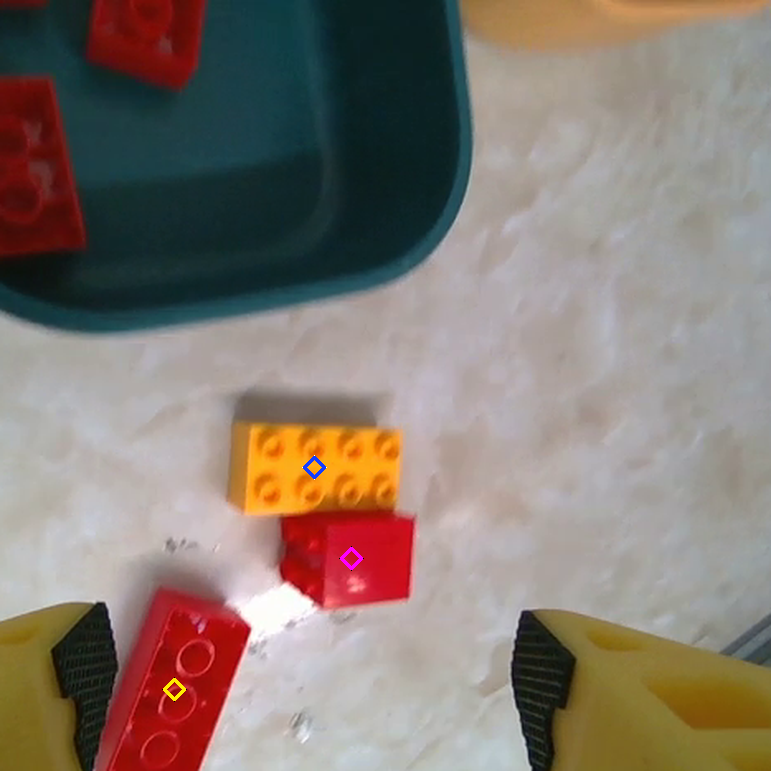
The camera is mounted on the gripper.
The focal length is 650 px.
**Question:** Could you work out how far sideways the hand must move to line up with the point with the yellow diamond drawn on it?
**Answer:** 4.7 cm to the left

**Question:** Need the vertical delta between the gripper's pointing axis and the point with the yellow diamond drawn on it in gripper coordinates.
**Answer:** 11.0 cm down

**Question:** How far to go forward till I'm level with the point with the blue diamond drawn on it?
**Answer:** 13.3 cm

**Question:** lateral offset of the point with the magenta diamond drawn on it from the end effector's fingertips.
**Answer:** 1.3 cm to the right

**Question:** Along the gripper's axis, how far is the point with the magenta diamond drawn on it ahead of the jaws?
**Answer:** 11.5 cm

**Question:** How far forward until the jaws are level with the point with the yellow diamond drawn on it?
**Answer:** 8.3 cm

